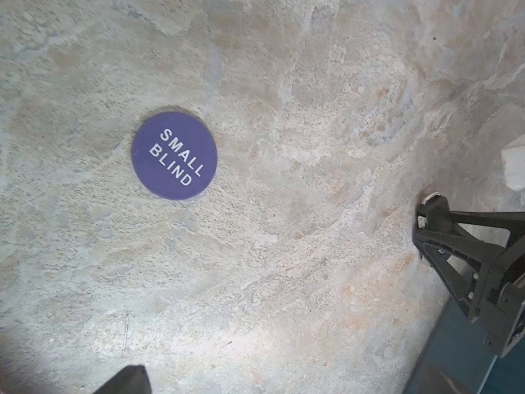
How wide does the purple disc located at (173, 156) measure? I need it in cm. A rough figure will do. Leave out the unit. 5
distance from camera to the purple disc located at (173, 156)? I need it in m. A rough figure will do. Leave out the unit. 0.17
